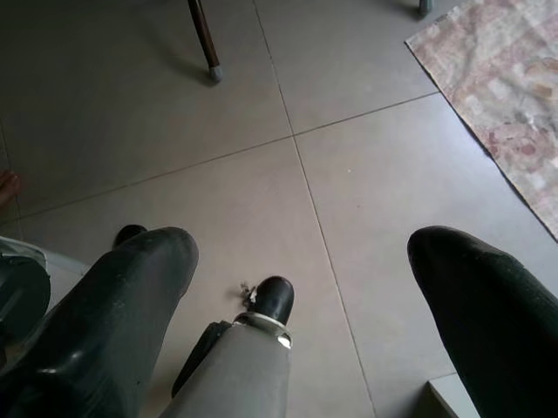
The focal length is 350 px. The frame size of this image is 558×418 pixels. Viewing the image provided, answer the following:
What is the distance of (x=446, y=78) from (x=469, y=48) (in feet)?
0.248

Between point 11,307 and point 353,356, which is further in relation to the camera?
point 353,356

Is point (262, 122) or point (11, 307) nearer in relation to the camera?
point (11, 307)

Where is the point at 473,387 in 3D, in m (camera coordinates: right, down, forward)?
(0.042, 0.039, 0.076)

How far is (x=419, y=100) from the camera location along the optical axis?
676 mm

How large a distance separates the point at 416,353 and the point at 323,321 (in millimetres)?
175

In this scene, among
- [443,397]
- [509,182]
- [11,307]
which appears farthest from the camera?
[509,182]

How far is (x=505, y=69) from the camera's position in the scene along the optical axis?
66.9 centimetres

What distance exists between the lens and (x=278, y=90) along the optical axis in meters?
0.700

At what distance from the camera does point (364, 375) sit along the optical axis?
0.639 meters

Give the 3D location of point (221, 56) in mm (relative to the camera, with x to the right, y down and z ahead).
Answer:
(-121, -310, 715)

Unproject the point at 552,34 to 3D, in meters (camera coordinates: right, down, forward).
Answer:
(0.519, -0.331, 0.668)

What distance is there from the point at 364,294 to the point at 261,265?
200 millimetres

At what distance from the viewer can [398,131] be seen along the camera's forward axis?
0.674m

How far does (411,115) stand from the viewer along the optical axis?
0.675 m

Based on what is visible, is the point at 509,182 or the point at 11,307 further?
the point at 509,182

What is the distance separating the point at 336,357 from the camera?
646 mm

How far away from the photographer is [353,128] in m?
0.682

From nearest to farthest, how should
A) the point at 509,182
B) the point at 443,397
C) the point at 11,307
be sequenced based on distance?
the point at 11,307 < the point at 443,397 < the point at 509,182

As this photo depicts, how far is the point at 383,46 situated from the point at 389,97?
0.342 feet

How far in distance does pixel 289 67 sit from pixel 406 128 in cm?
26.2

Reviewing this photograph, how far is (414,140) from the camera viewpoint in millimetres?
670

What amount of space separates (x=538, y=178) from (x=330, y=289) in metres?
0.437
